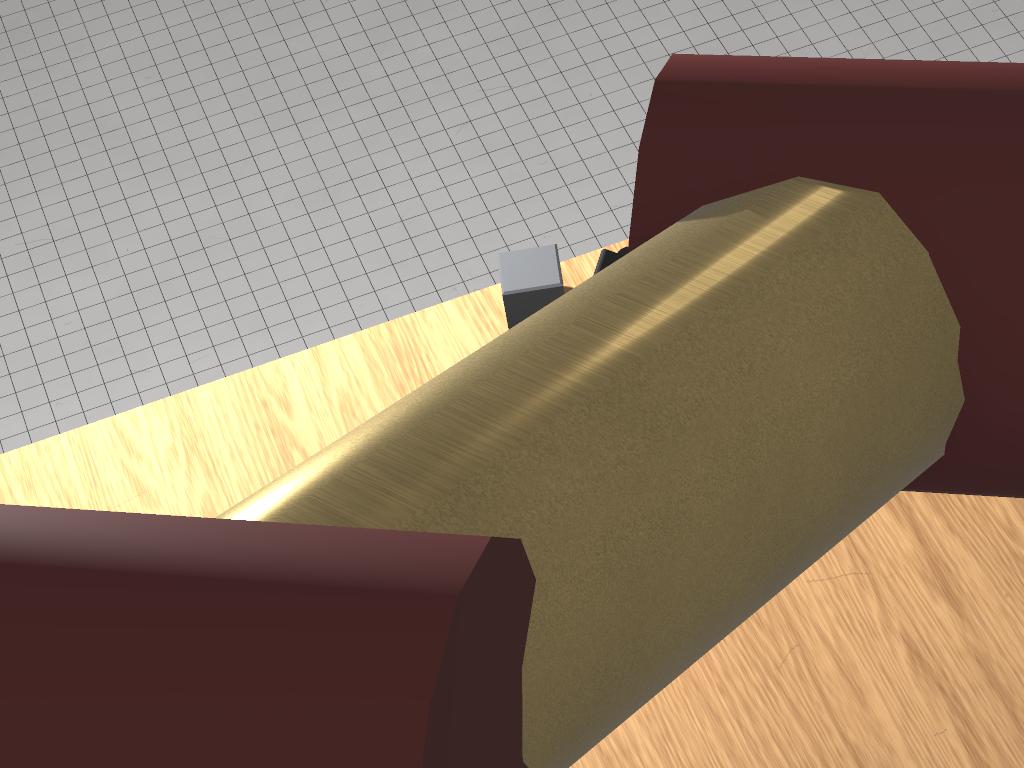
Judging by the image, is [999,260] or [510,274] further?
[510,274]

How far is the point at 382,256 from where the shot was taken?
2177mm

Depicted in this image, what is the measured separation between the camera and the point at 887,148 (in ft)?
2.11

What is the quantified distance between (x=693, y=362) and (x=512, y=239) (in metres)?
1.59

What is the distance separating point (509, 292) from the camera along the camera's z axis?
116.8 cm

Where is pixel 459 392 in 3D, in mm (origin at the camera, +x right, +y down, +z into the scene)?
(-10, 2, 563)

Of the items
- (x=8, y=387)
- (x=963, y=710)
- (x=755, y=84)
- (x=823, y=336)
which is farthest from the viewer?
(x=8, y=387)

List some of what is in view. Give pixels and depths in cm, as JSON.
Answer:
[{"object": "block", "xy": [529, 281], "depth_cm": 117.0}]

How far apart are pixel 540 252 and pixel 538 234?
99.2cm

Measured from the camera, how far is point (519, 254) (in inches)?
46.55

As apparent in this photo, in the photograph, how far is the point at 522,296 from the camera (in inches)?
46.06

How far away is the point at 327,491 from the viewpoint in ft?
1.74

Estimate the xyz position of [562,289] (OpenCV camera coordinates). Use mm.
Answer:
(21, -39, 1169)

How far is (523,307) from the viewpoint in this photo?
1174 mm

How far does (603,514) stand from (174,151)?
1785 millimetres

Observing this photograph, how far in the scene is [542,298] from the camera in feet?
3.84

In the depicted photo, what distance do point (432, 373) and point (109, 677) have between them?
71.0 centimetres

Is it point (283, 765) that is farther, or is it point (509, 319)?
point (509, 319)
